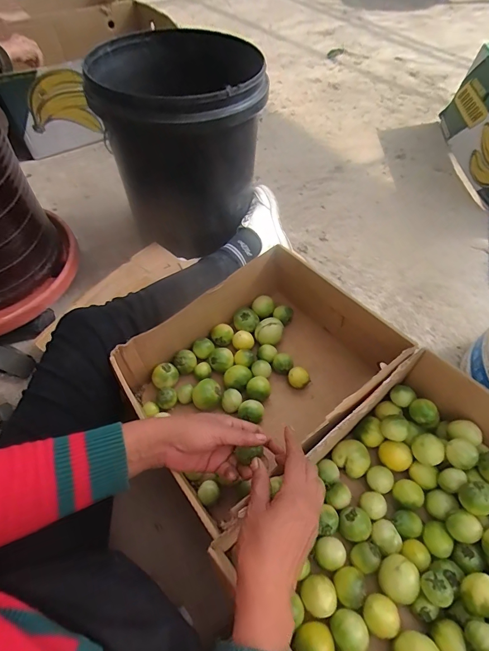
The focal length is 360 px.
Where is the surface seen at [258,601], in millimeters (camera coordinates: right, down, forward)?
(10, 210, 273)

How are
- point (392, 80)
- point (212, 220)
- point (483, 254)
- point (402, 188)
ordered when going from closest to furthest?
point (212, 220) → point (483, 254) → point (402, 188) → point (392, 80)

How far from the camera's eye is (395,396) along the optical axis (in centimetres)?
49.3

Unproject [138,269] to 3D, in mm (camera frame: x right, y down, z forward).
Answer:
(-201, -107, 684)

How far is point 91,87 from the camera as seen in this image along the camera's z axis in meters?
0.570

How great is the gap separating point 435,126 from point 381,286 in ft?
2.389

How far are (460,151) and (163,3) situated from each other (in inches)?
61.32

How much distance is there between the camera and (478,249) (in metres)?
0.870

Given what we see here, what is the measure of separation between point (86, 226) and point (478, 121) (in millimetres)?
1106

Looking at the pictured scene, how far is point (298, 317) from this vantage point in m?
0.628

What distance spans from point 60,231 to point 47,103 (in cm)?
52.1

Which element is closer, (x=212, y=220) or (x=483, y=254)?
(x=212, y=220)

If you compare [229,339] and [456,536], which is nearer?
[456,536]

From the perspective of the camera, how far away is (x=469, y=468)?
42.4 centimetres

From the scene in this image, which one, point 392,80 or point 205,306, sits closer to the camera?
point 205,306

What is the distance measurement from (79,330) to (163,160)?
34.1cm

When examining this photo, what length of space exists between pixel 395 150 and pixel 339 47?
0.664m

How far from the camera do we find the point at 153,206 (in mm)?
767

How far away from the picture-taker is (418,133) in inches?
45.30

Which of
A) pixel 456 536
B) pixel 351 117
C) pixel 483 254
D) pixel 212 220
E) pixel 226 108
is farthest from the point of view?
pixel 351 117

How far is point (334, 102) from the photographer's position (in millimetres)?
1262

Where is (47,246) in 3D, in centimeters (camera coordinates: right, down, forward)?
(-37.5, -15.1, 68.5)

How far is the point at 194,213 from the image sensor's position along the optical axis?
721 millimetres
